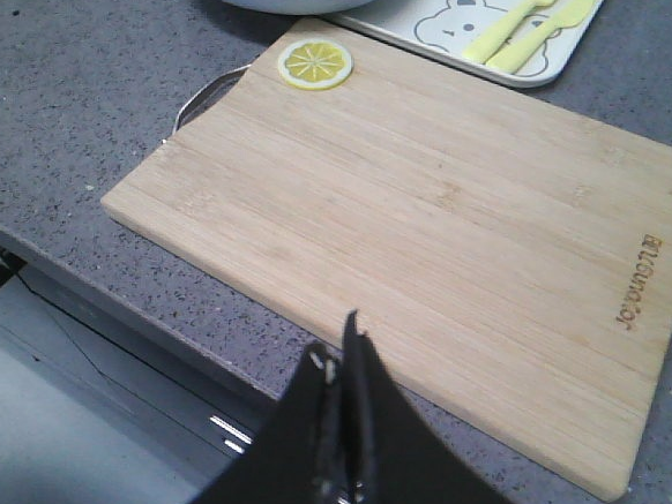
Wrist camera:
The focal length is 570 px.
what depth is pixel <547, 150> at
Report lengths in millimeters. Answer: The camera is 384 mm from pixel <547, 150>.
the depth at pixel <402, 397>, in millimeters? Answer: Pixel <402, 397> sits about 90 mm away.
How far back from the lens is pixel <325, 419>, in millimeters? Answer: Roughly 85 mm from the viewpoint.
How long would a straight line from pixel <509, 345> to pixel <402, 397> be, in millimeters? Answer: Best guess: 231 mm.
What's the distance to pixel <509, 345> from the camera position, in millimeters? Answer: I'd say 305 mm.
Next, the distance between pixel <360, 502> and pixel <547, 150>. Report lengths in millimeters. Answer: Approximately 353 mm.
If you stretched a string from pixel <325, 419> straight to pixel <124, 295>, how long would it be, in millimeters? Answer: Around 280 mm.
